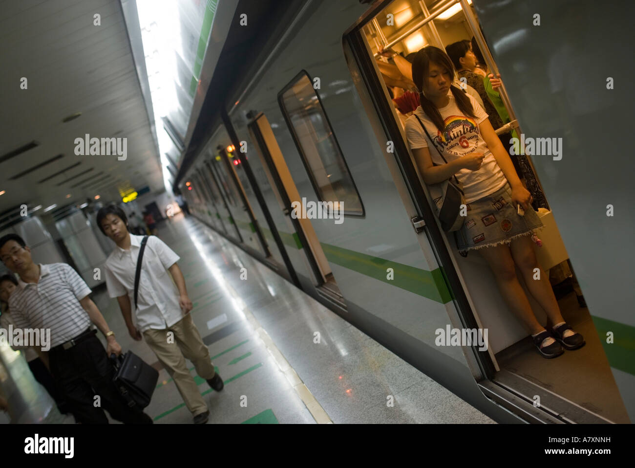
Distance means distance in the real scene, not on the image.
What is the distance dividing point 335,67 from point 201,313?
600cm

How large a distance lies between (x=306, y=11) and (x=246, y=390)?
3.20 m

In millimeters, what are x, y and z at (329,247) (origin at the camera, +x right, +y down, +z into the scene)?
(116, 127, 4555)

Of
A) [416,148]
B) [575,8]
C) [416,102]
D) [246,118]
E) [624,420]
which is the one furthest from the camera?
[246,118]

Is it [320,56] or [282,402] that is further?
[282,402]

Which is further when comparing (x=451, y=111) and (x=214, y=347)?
(x=214, y=347)

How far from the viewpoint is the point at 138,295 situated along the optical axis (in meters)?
3.90

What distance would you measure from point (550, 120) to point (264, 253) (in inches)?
314

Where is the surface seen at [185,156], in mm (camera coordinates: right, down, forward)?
(-3394, -1995, 12602)

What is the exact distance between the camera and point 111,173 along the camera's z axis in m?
18.0

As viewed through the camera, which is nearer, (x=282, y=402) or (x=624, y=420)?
(x=624, y=420)

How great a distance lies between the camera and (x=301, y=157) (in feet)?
14.1

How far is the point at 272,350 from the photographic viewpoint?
203 inches

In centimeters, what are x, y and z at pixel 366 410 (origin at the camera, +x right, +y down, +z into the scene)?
(33, 119, 332)

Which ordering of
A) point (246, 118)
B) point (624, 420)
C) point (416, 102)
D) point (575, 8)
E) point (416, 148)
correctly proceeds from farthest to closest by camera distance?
1. point (246, 118)
2. point (416, 102)
3. point (416, 148)
4. point (624, 420)
5. point (575, 8)

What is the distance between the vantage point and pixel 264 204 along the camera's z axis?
7.30m

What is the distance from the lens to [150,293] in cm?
392

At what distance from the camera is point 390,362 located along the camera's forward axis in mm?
3801

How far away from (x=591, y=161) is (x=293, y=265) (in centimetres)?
555

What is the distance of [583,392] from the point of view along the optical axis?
2426 mm

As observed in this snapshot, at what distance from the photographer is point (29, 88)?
512 centimetres

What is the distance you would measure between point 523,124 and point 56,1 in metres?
3.50

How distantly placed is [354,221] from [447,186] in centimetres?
117
